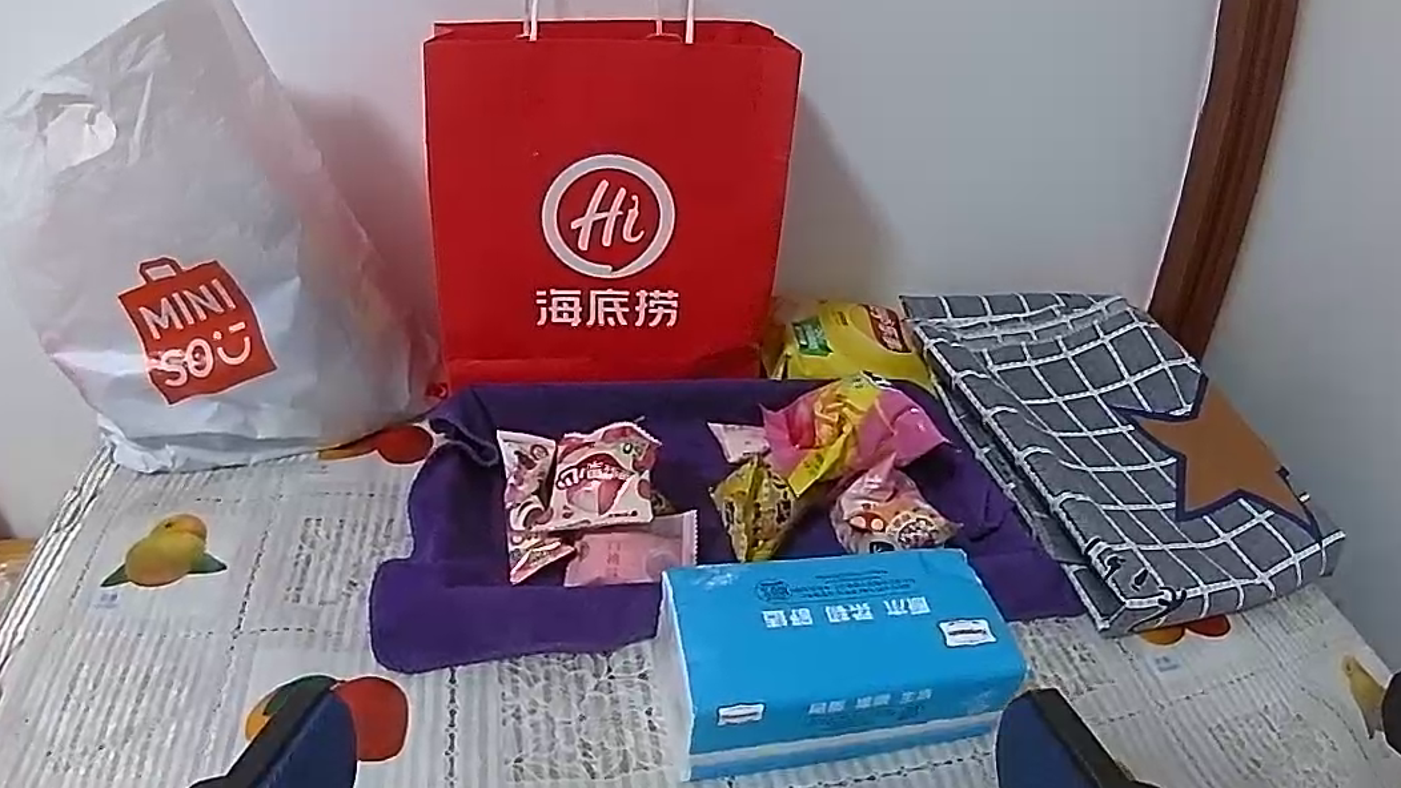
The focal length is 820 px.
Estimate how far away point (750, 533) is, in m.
0.449
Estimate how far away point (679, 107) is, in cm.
46.4
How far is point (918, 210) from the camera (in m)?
0.651
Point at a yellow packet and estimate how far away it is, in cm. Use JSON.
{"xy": [835, 338], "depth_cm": 62.0}
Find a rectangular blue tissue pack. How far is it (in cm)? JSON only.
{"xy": [783, 662], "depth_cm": 33.3}
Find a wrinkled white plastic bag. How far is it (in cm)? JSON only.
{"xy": [192, 260], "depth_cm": 41.8}
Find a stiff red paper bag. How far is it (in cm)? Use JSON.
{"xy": [606, 169], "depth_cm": 48.5}
